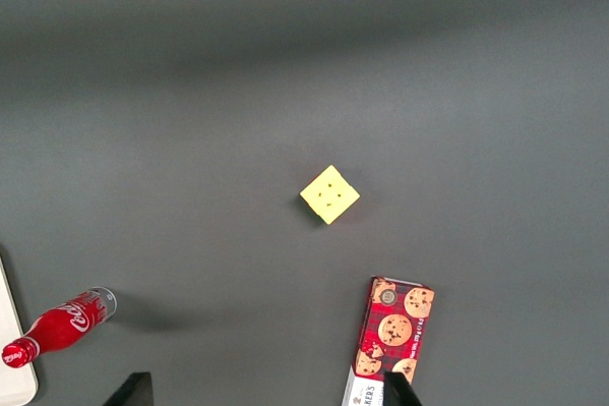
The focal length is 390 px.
Query: Need to move the gripper away from the colour cube located at <329, 194> — which way sideways should it go?
Result: Left
Query: Are the fingers to the right of the coke bottle?
Result: Yep
Query: Toward which side of the frame must the red cookie box located at <387, 352> be moved to get to the coke bottle? Say left or right.
Result: Left
